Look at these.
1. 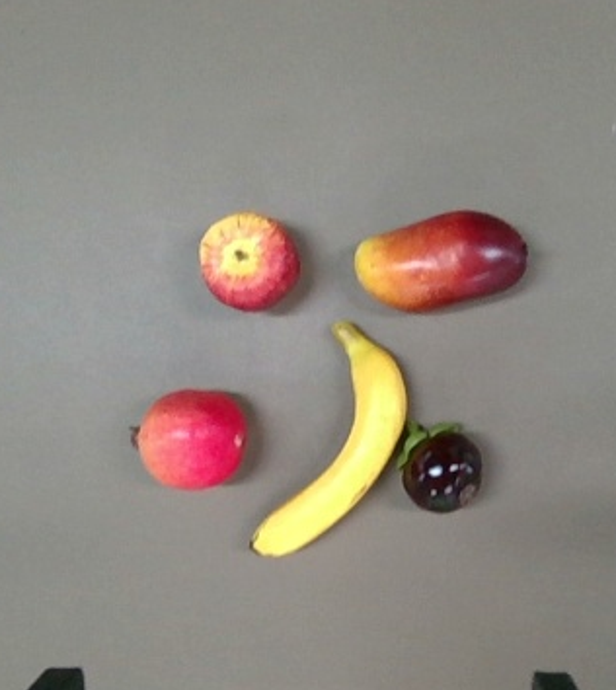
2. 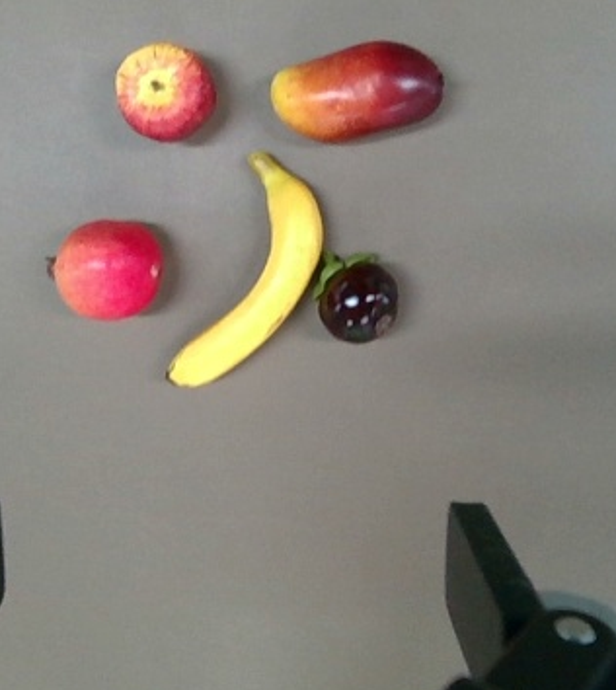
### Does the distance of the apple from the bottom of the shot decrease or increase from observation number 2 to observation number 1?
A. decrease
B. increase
A.

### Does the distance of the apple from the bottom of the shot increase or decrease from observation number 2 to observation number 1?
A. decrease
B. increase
A.

